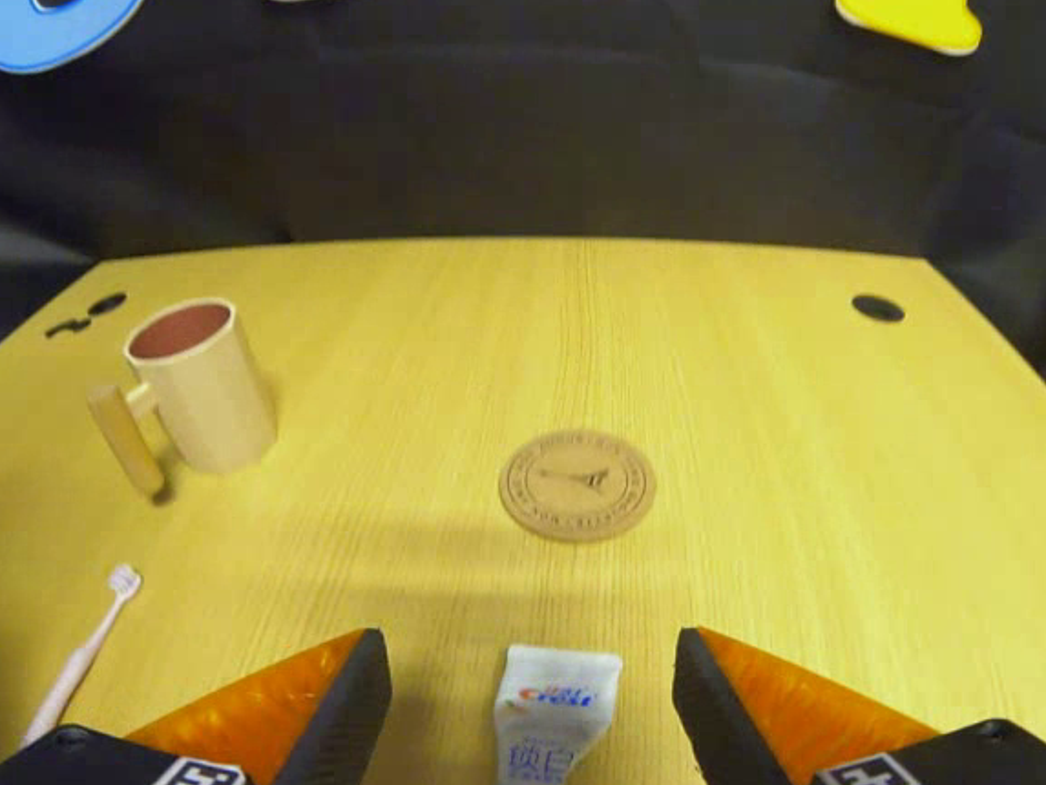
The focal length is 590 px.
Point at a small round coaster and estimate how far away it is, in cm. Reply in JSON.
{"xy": [575, 482], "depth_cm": 34.8}
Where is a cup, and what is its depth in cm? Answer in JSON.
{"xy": [236, 422], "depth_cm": 32.9}
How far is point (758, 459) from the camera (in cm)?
35.3
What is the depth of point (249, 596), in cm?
26.3
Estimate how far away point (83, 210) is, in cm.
57.2
